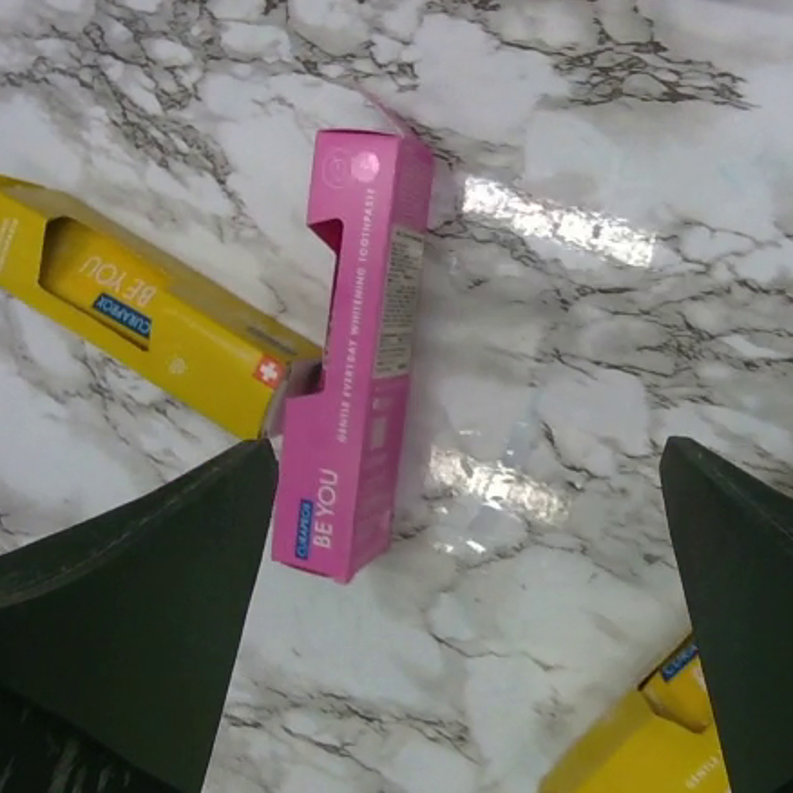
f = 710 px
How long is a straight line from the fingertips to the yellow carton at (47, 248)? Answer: 23.4 centimetres.
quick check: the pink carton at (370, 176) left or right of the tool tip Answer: Left.
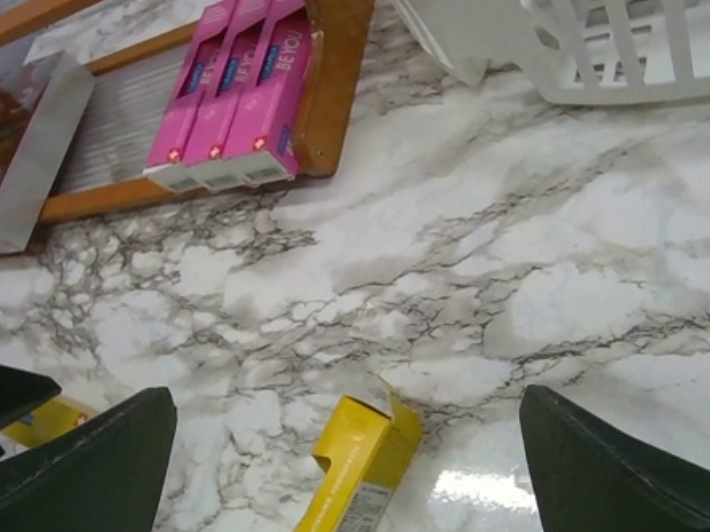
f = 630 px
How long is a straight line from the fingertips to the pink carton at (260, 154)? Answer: 27.3 centimetres.
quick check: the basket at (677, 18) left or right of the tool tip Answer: Right.
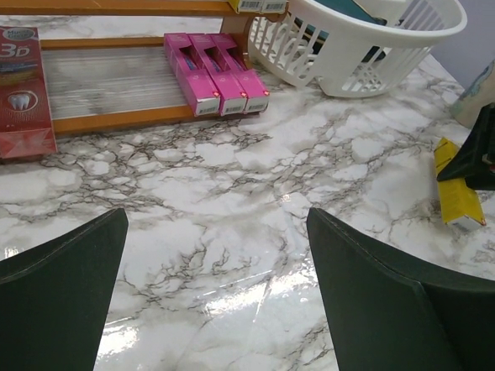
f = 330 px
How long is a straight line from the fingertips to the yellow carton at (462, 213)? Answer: 43.1 centimetres.
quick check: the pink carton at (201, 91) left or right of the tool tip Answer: Left.
